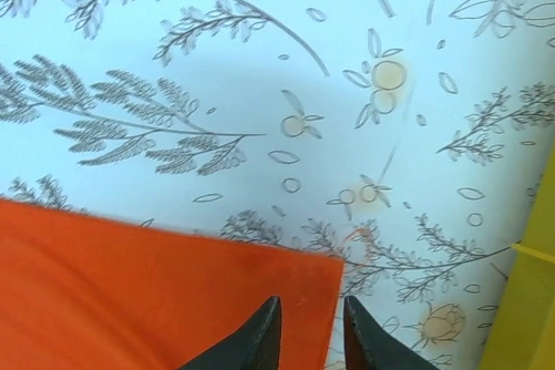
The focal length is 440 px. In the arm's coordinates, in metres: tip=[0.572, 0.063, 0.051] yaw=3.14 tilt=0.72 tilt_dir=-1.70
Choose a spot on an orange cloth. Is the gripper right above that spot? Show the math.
Orange cloth: at (69, 295)
Spot straight below the gripper: (303, 283)
Error right in the picture ≈ -0.094 m
Error up in the picture ≈ -0.003 m
Picture right, in the arm's axes = (cos(yaw), sin(yaw)) = (cos(3.14), sin(3.14)) = (-1.000, 0.002)
Picture up, in the arm's axes = (-sin(yaw), cos(yaw)) = (-0.002, -1.000)
Move = error right × picture right + error up × picture up = -0.094 × (-1.000, 0.002) + (-0.003) × (-0.002, -1.000) = (0.094, 0.003) m
New position = tip + move = (0.572, 0.063) + (0.094, 0.003) = (0.666, 0.066) m
Length of the move = √(0.094² + 0.003²) = 0.094 m
Lined up (within 0.02 m)? 0.094 ≥ 0.02, so no
